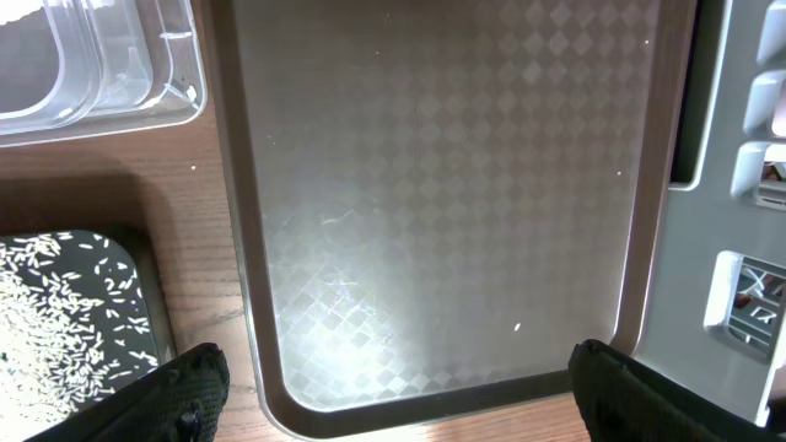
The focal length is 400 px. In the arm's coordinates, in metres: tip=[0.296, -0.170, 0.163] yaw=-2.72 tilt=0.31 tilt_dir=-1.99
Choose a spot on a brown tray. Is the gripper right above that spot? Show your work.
Brown tray: pixel (448, 136)
Going straight down, the gripper lands at: (332, 210)
Error right in the image ≈ 0.075 m
Error up in the image ≈ 0.045 m
Image right, in the arm's axes = (cos(yaw), sin(yaw)) = (cos(-2.72), sin(-2.72)) = (-0.912, -0.409)
Image up, in the arm's axes = (-sin(yaw), cos(yaw)) = (0.409, -0.912)
Move = error right × image right + error up × image up = 0.075 × (-0.912, -0.409) + 0.045 × (0.409, -0.912) = (-0.050, -0.072) m
New position = tip + move = (0.296, -0.170) + (-0.050, -0.072) = (0.246, -0.242) m
Distance to move = √((-0.050)² + (-0.072)²) = 0.088 m
Lined up (within 0.02 m)? 0.088 ≥ 0.02, so no
